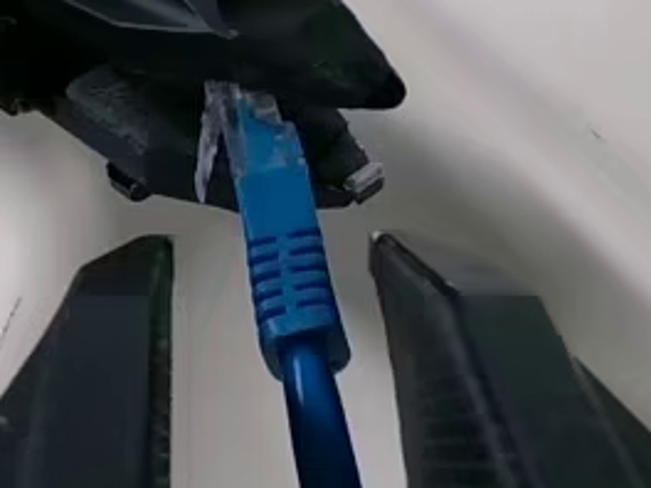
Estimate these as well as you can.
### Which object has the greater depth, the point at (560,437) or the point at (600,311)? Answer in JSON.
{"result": "point at (600,311)"}

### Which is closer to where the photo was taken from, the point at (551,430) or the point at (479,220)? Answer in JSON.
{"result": "point at (551,430)"}

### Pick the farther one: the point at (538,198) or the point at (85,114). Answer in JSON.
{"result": "point at (538,198)"}

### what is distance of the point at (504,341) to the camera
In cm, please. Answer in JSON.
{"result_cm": 7.6}

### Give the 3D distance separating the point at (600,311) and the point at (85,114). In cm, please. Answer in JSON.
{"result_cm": 8.7}

